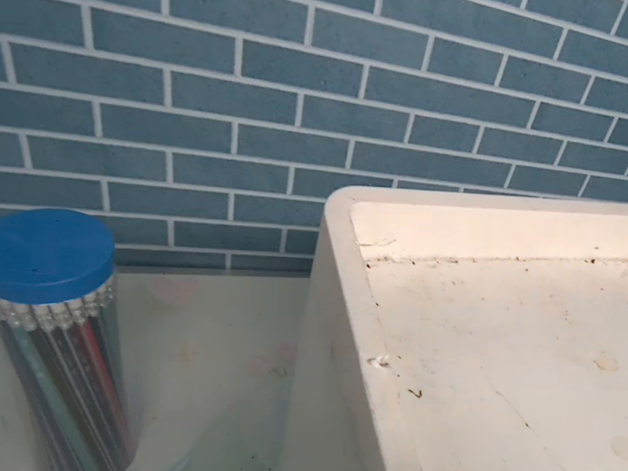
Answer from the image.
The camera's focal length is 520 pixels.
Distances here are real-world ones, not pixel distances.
distance from the spot at (x=489, y=326) to the spot at (x=529, y=393) ... 5 centimeters.
the spot at (x=172, y=441) depth estimate ... 48 centimeters.
dist the spot at (x=572, y=8) to the spot at (x=290, y=280) ... 43 centimeters.
camera-to-spot at (x=529, y=393) distance ... 24 centimeters.
depth gap the spot at (x=290, y=280) vs the spot at (x=572, y=8) ... 13 centimeters.
extra depth of the spot at (x=98, y=404) over the spot at (x=489, y=326) ... 12 centimeters.
